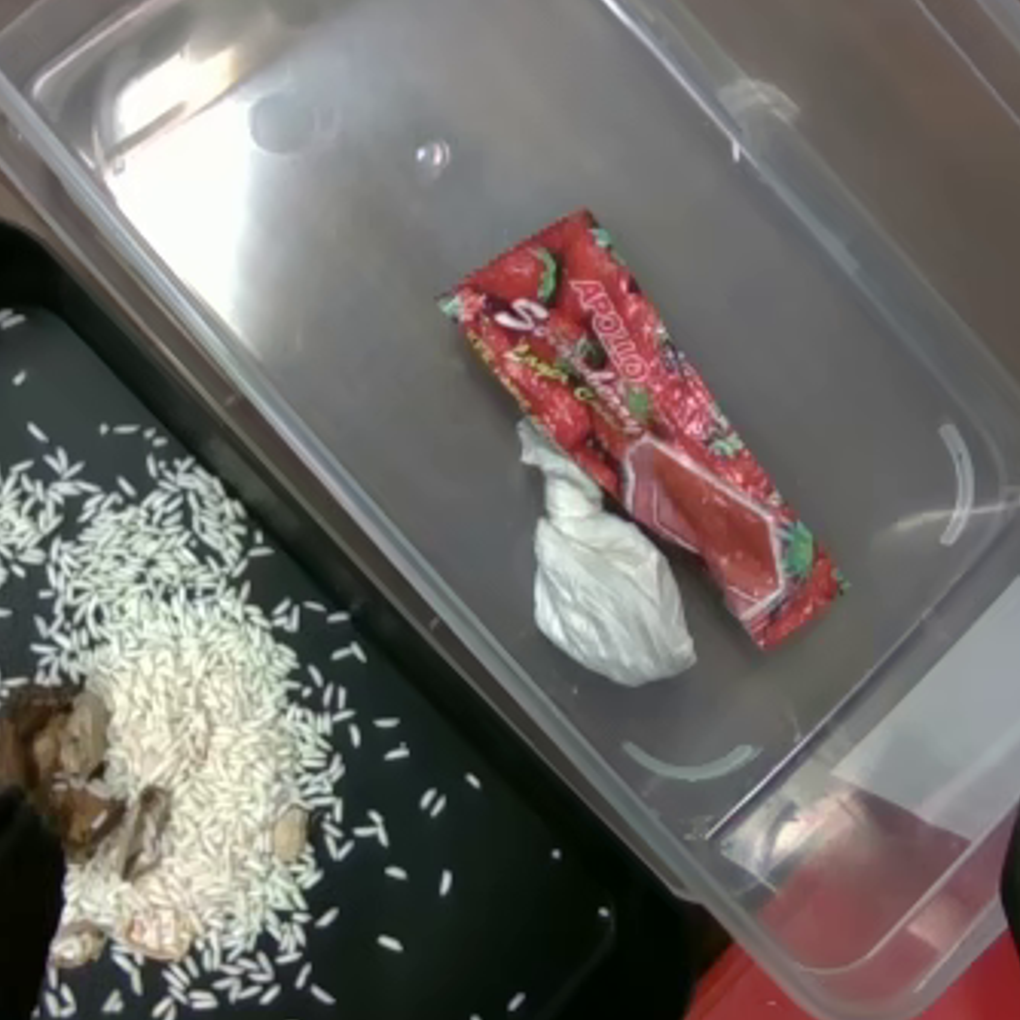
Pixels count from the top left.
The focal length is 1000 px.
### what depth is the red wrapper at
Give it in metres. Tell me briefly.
Around 0.280 meters.

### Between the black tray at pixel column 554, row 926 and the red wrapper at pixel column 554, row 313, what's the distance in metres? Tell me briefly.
Around 0.172 meters, point to point.

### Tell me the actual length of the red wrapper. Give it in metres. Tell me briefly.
0.134 meters, roughly.

